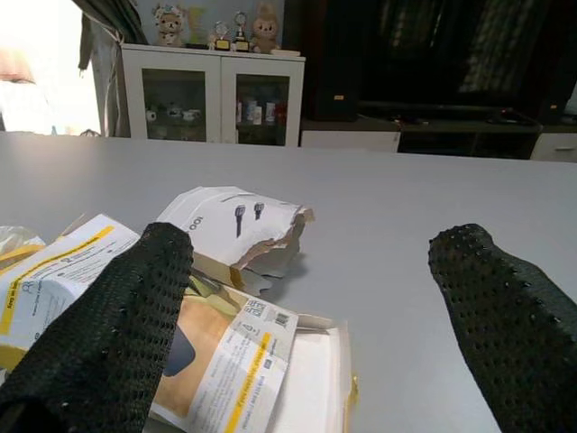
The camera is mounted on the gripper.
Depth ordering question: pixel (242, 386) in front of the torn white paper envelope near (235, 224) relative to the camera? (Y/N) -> Y
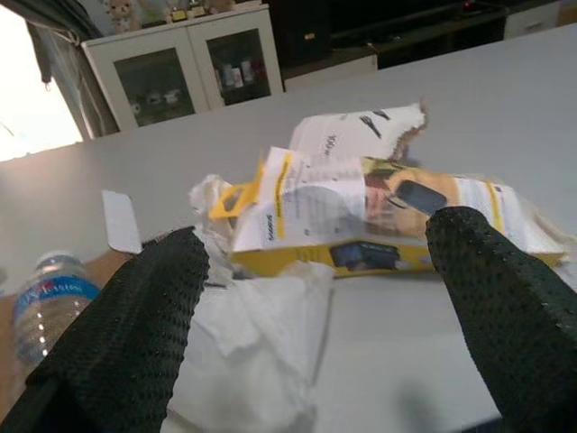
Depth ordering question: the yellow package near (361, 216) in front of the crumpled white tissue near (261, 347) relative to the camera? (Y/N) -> N
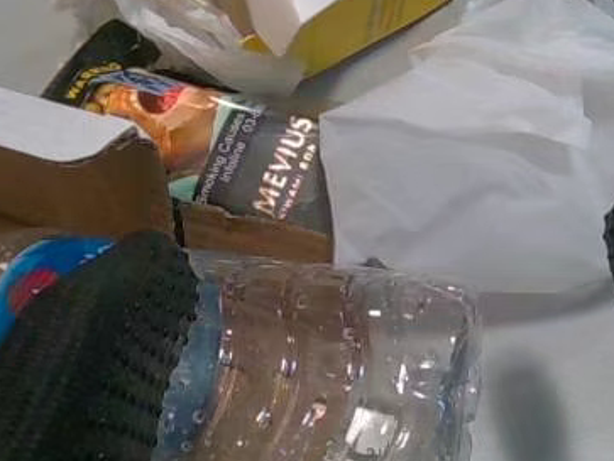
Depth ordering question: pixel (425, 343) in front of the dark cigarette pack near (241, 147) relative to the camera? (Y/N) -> Y
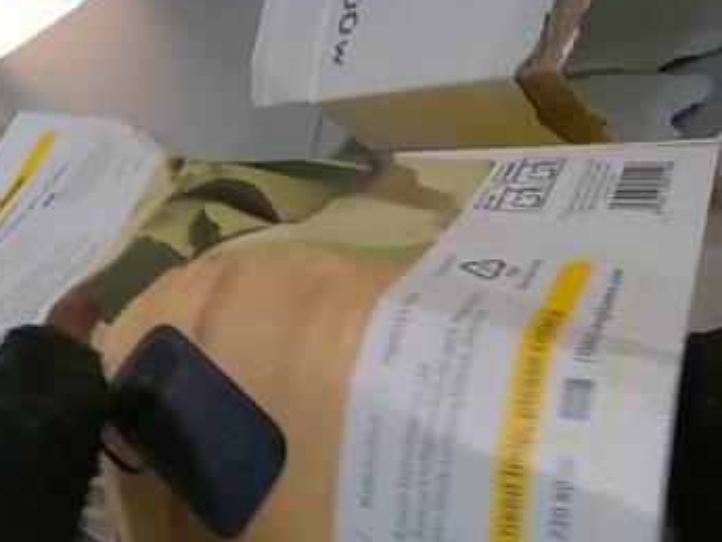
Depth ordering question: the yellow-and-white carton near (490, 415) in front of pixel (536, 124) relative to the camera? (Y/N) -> Y
